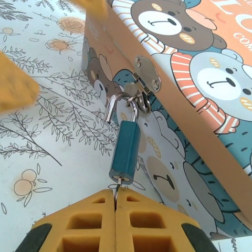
Could you estimate how far the metal hasp @ <142, 78> is from the camera?
approximately 10.6 cm
Could you estimate how far the surface at <23, 142> is from the camera?
approximately 13.3 cm
Could you estimate how far the blue padlock @ <125, 150> is from the camera?
approximately 9.5 cm
